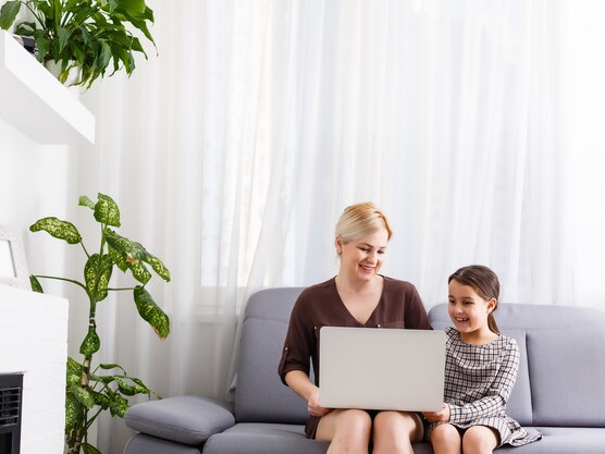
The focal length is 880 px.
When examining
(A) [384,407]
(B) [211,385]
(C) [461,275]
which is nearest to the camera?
(A) [384,407]

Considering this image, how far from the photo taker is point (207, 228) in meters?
3.74

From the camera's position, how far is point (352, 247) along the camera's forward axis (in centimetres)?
280

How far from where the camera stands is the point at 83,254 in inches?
146

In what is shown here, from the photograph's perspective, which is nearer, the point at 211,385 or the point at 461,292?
the point at 461,292

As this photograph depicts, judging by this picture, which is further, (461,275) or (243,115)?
(243,115)

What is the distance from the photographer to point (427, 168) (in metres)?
3.70

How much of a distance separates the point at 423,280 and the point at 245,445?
4.23 ft

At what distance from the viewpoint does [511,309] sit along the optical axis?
3478mm

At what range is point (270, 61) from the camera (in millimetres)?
3764

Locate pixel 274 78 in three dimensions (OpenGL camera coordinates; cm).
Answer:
(-12, 63, -376)

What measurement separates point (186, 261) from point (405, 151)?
1.04 meters

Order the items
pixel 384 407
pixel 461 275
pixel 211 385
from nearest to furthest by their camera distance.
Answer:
pixel 384 407
pixel 461 275
pixel 211 385

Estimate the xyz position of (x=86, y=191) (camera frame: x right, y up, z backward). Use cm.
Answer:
(-92, 15, -374)

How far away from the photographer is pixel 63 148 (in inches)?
142

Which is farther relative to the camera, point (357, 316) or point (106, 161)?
point (106, 161)

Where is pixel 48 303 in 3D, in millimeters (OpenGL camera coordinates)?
(-710, -213, -2461)

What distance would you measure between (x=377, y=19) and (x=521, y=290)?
4.27 ft

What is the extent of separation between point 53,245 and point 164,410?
3.38 feet

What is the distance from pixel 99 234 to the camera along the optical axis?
146 inches

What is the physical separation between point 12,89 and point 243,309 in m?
1.51

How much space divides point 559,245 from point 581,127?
0.55 m

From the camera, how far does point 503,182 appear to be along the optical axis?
148 inches
